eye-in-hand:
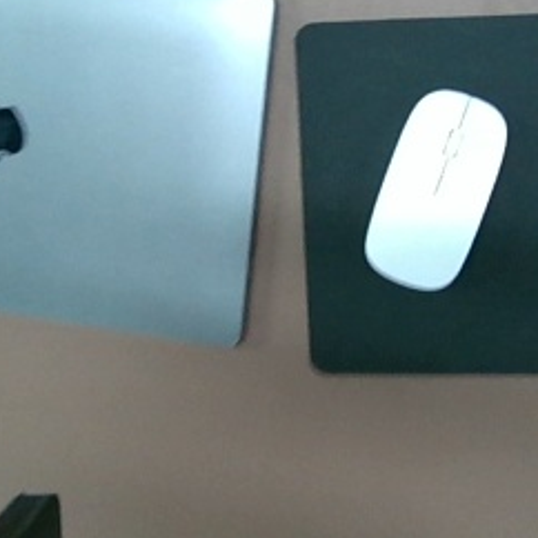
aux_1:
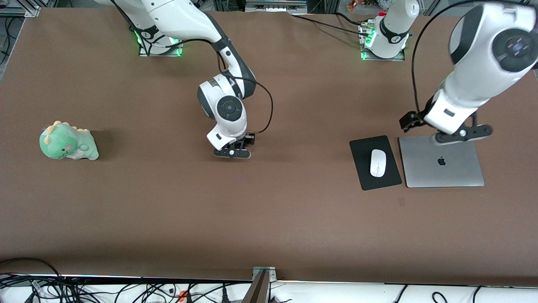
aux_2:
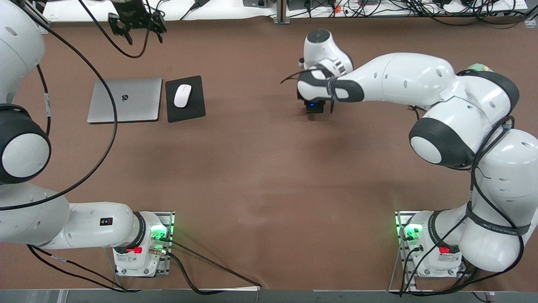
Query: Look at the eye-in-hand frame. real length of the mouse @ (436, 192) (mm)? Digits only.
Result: 116
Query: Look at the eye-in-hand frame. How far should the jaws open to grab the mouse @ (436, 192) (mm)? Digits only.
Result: 59
